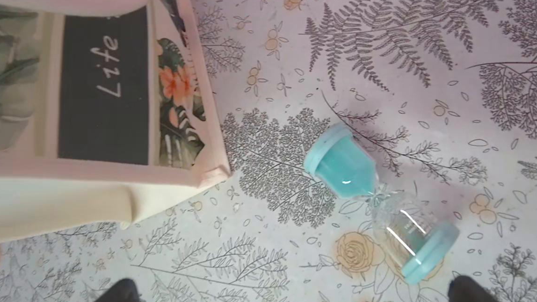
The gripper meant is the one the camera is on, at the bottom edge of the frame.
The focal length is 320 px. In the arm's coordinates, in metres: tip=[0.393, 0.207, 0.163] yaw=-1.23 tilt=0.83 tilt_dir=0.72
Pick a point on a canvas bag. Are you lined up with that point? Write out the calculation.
Canvas bag: at (33, 118)
Where the gripper would land if it went straight down: (369, 255)
Gap right in the image ~ -0.139 m
Gap up in the image ~ 0.065 m
Image right, in the arm's axes = (cos(yaw), sin(yaw)) = (cos(-1.23), sin(-1.23)) = (0.334, -0.942)
Image up, in the arm's axes = (-sin(yaw), cos(yaw)) = (0.942, 0.334)
Move = gap right * image right + gap up * image up = -0.139 * (0.334, -0.942) + 0.065 * (0.942, 0.334) = (0.015, 0.153) m
Goal = tip + move = (0.393, 0.207) + (0.015, 0.153) = (0.408, 0.360) m
Length of the move = sqrt(0.015**2 + 0.153**2) = 0.154 m
Lined up (within 0.02 m)? 0.154 >= 0.02, so no
